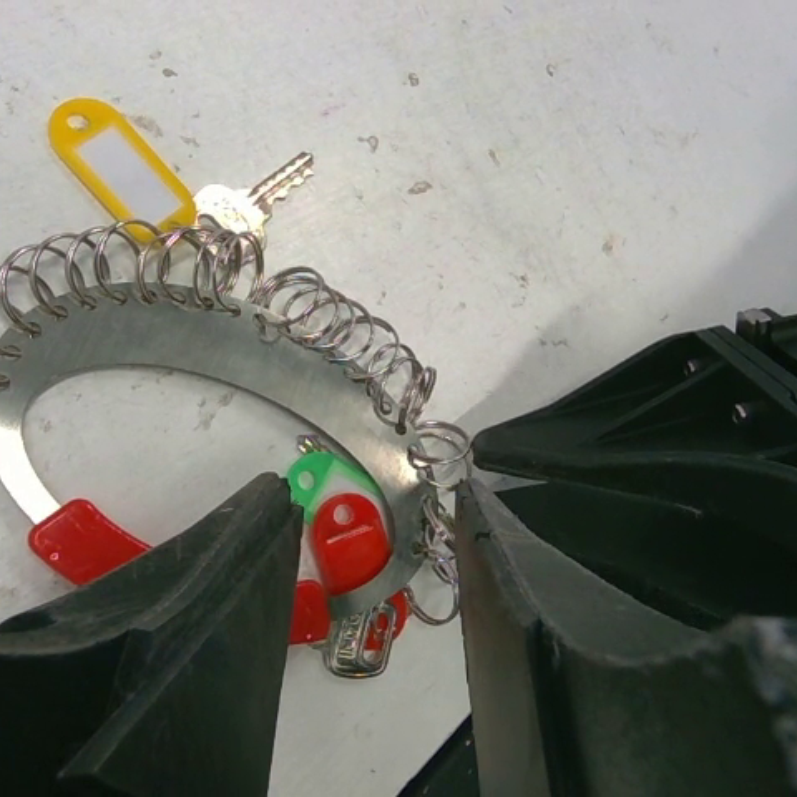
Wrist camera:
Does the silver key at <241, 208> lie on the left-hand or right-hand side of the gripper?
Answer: Left
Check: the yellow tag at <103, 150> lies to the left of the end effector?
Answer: Yes
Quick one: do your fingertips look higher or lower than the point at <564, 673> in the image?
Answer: Higher
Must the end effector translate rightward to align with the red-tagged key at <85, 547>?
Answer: No
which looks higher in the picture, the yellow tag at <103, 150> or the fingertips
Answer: The yellow tag at <103, 150>
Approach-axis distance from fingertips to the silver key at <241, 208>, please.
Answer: 108 millimeters
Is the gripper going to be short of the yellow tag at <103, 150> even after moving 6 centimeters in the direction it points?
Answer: Yes
